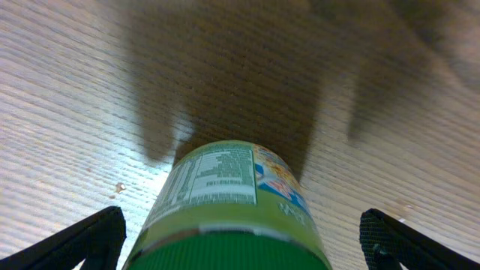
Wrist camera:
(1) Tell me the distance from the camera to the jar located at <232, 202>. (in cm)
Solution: 6.9 cm.
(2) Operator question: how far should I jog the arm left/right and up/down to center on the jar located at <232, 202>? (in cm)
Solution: Left by 0.1 cm, up by 2.5 cm.
